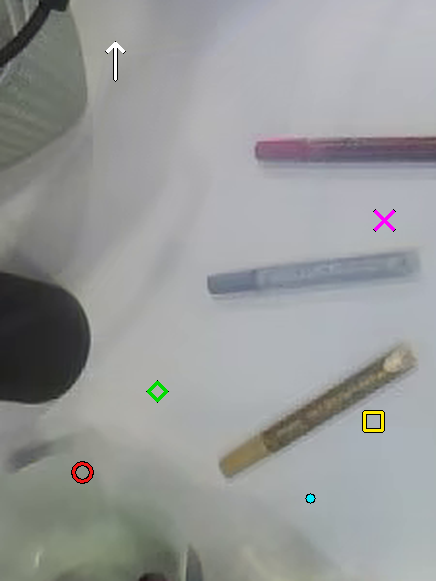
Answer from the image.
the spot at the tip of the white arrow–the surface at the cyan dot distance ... 330 millimetres
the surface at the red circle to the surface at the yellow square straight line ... 172 millimetres
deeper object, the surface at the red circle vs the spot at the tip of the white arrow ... the spot at the tip of the white arrow
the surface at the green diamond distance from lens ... 592 millimetres
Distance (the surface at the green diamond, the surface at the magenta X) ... 176 millimetres
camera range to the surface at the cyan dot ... 532 millimetres
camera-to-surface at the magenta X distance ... 537 millimetres
